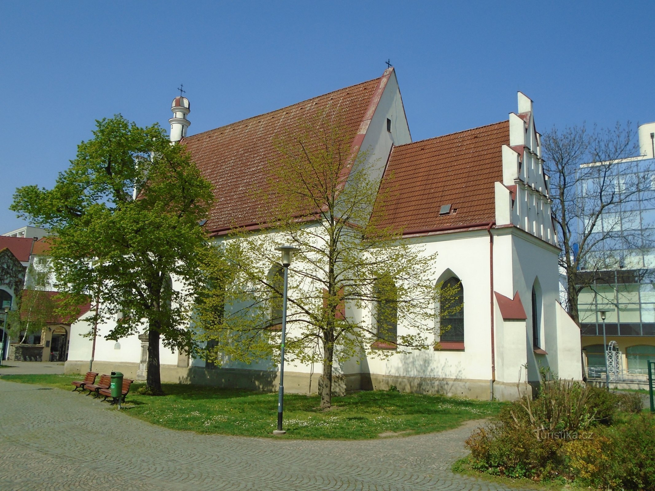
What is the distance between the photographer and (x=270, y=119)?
26531mm

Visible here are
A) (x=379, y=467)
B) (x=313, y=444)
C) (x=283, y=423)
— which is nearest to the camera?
(x=379, y=467)

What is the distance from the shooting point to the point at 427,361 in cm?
1892

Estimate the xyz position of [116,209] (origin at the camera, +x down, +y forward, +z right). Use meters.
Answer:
(-1.23, 18.59, -7.18)

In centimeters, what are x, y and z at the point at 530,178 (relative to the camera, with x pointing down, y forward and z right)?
(-247, 2022, 752)

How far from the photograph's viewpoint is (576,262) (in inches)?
998

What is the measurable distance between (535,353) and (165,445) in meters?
12.8

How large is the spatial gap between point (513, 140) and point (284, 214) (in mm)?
9580

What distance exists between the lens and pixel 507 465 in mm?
8258

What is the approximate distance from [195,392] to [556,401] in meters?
13.5

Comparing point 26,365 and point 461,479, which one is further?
point 26,365

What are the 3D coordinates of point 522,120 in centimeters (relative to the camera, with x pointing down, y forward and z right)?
(-453, 1980, 706)

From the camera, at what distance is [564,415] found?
30.3 feet

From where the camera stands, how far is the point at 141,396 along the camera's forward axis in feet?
59.9

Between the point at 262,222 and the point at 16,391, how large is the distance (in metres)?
10.8

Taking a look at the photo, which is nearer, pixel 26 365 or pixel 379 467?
pixel 379 467

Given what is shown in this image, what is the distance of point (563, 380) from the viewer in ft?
59.6

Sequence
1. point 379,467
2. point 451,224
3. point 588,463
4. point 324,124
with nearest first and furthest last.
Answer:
point 588,463, point 379,467, point 451,224, point 324,124

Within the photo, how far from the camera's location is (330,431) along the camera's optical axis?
11758 millimetres

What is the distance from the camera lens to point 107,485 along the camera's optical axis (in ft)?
25.3

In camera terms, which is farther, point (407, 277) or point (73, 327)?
point (73, 327)

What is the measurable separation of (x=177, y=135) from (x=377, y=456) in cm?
2897

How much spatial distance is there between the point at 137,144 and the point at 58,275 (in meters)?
4.98
